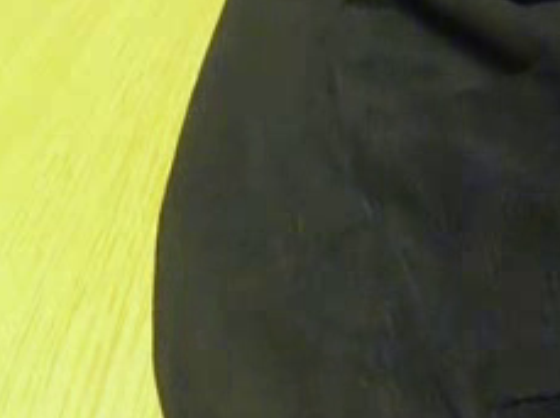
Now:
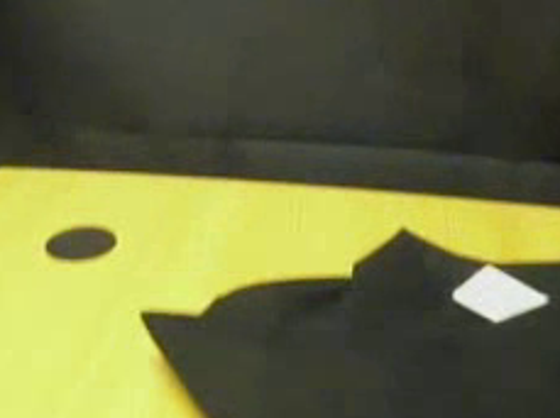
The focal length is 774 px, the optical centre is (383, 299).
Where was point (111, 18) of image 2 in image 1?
out of view
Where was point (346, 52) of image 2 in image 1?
out of view
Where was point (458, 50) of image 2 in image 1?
out of view
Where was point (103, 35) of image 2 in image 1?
out of view
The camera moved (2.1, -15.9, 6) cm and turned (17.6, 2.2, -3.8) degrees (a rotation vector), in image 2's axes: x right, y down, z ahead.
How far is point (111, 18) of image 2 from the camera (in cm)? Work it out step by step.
Match in image 1: out of view, so can't triangulate
Estimated depth: about 72.4 cm
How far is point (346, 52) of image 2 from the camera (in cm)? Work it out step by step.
Match in image 1: out of view, so can't triangulate
Estimated depth: about 74.8 cm
